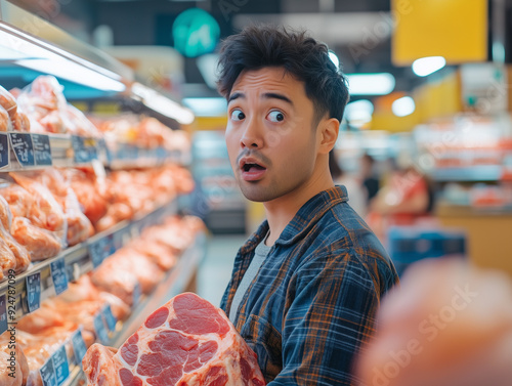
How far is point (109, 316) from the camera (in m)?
2.576
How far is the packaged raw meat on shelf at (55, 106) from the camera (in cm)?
226.8
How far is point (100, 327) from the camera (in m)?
2.391
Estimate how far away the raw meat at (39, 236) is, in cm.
172.6
